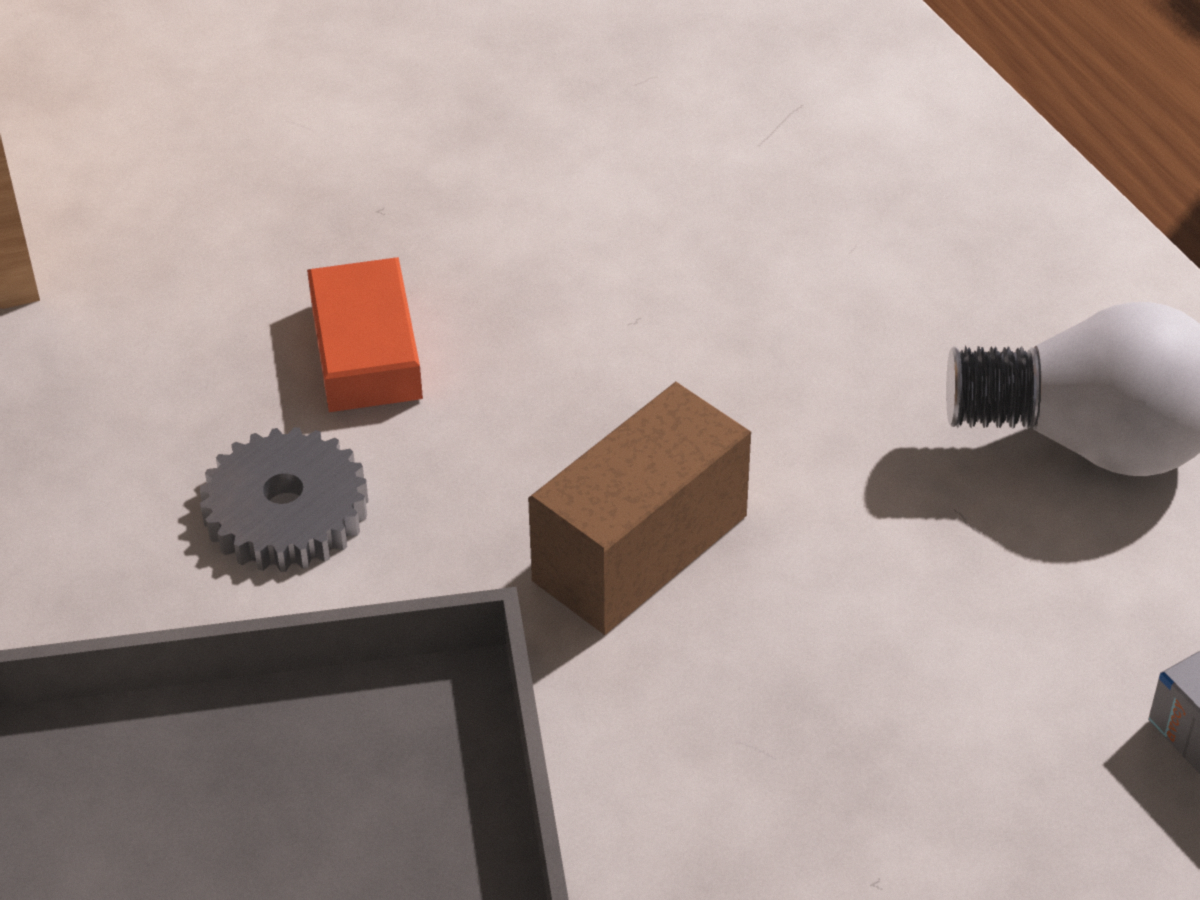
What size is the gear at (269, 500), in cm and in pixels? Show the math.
Real size ≈ 5.1 cm
Endpoints: (202, 511), (366, 486)
Size in pixels = √((366 - 202)² + (511 - 486)²) = 166 px
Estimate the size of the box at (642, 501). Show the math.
Real size ≈ 7.6 cm
Endpoints: (541, 587), (737, 422)
Size in pixels = √((737 - 541)² + (587 - 422)²) = 256 px
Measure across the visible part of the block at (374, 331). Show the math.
Real size ≈ 3.0 cm
Endpoints: (317, 341), (411, 326)
Size in pixels = √((411 - 317)² + (341 - 326)²) = 95 px
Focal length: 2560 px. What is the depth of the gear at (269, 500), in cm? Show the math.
Depth = focal length · real size / size in pixels = 2560 · 5.1 / 166 = 78.7 cm
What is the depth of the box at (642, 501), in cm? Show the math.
Depth = focal length · real size / size in pixels = 2560 · 7.6 / 256 = 76.0 cm
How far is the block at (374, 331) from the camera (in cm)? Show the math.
Depth = focal length · real size / size in pixels = 2560 · 3.0 / 95 = 80.8 cm
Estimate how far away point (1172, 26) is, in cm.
219.6
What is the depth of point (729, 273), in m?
0.861
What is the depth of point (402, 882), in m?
0.698
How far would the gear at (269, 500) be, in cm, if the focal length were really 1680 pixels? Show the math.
Depth = focal length · real size / size in pixels = 1680 · 5.1 / 166 = 51.6 cm
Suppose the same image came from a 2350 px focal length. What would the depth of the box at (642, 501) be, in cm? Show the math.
Depth = focal length · real size / size in pixels = 2350 · 7.6 / 256 = 69.8 cm
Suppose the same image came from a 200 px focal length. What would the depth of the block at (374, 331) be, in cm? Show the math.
Depth = focal length · real size / size in pixels = 200 · 3.0 / 95 = 6.3 cm
